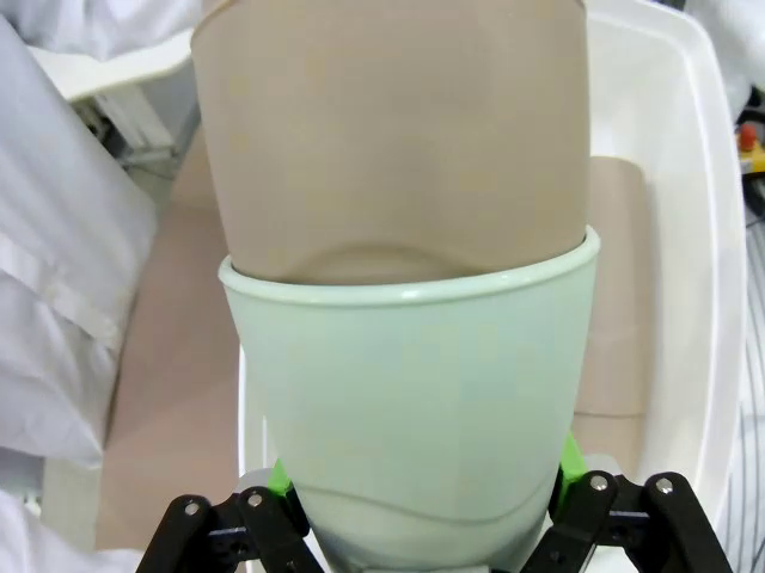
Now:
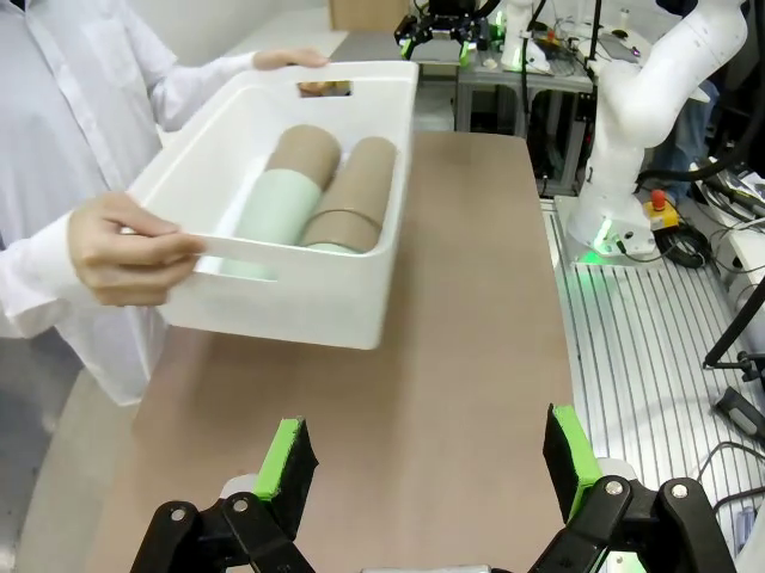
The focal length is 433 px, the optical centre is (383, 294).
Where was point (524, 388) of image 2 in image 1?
hidden
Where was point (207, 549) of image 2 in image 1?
on the gripper
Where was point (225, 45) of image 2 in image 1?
out of view
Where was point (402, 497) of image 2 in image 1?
out of view
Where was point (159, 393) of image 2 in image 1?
[114, 489]
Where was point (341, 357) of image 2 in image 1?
hidden
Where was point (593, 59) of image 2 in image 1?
out of view
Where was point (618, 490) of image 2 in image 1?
on the gripper
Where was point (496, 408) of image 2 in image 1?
hidden
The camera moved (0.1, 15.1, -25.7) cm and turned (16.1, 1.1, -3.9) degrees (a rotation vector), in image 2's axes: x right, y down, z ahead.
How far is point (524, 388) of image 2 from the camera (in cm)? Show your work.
In image 1: hidden, so can't triangulate
Depth ≈ 54.4 cm
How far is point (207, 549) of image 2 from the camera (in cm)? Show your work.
In image 1: it moves with the camera, so can't triangulate
Depth ≈ 8.8 cm
